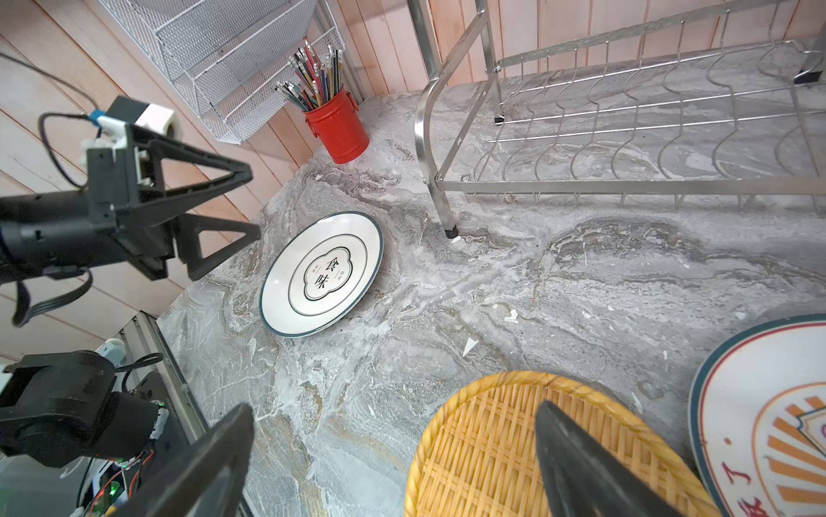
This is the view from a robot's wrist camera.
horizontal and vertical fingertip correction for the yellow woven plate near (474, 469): right by 6.1 centimeters, then down by 13.9 centimeters
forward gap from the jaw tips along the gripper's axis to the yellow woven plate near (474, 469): 6.0 centimeters
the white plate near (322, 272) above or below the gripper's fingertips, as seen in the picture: above
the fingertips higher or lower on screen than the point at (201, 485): higher
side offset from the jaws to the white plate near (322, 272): left by 10.1 centimeters
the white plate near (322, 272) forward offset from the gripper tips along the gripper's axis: 31.5 centimeters
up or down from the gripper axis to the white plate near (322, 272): down
